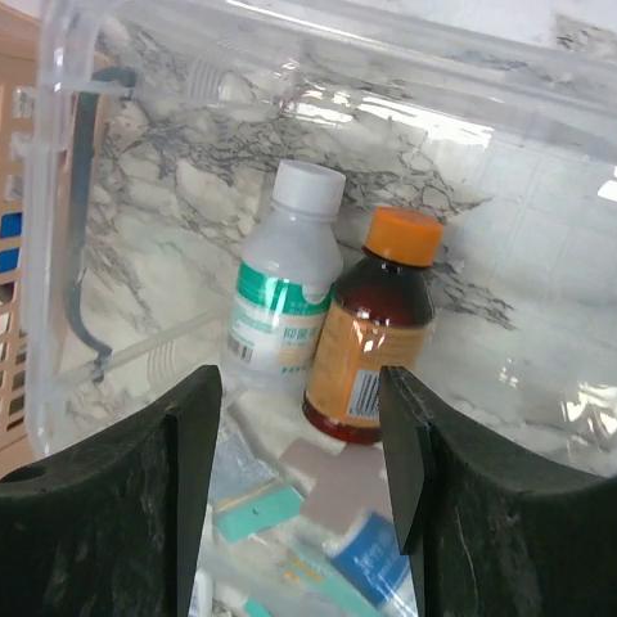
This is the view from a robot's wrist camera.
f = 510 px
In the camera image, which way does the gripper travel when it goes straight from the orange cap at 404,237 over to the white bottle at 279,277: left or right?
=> left
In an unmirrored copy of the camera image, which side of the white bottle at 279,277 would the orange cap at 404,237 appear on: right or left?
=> right
